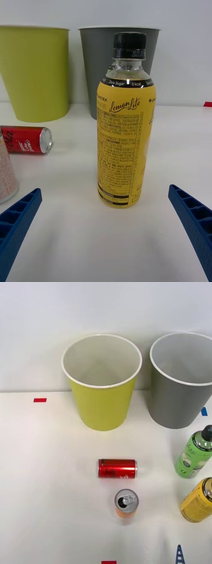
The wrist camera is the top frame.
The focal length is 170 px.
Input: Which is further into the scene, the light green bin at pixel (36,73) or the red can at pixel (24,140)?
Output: light green bin
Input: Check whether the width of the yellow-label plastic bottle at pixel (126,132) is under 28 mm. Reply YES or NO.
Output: NO
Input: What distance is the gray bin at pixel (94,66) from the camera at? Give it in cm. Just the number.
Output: 41.9
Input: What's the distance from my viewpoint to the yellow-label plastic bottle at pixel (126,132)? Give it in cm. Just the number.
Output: 17.6
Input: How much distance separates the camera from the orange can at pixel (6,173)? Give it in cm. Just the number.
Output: 23.6
